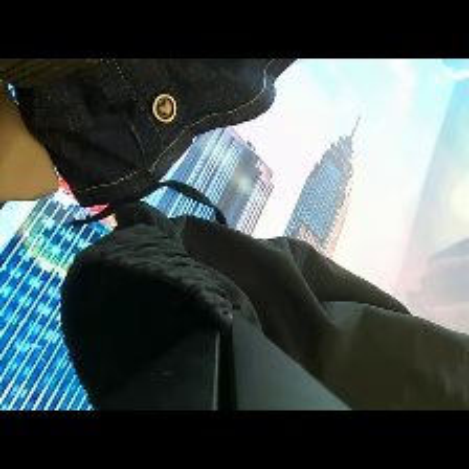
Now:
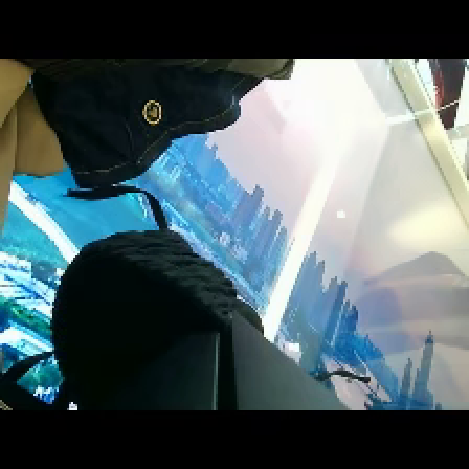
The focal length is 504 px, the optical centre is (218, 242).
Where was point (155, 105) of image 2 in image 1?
[168, 99]
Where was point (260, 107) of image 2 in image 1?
[304, 84]
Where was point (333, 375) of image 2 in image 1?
hidden
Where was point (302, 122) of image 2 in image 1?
[356, 95]
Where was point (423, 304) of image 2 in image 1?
out of view
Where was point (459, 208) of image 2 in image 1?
out of view
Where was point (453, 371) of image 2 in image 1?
out of view
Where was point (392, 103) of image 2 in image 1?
out of view
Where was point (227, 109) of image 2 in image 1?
[257, 95]
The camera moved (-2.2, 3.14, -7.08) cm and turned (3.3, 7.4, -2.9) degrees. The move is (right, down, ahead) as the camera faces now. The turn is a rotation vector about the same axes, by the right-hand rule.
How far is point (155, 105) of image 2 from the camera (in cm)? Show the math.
In image 1: (168, 99)
Lens distortion: small
Without the rotation = (168, 99) rotated by (-3.3, -7.4, 2.9) degrees = (109, 123)
Disparity in x = 109 - 155 = -46 px
Pixels from centre = 109 - 218 = -109 px
Depth = (focal length * move right - pixels from centre * move ahead) / disparity = (504 * (-2.2) - (-109) * (-7.08)) / (-46) = (-1108.8 - 771.72) / (-46) = -1880.52 / (-46) = 40.9 cm
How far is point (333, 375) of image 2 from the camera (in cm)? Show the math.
In image 1: hidden, so can't triangulate
Depth ≈ 63.0 cm
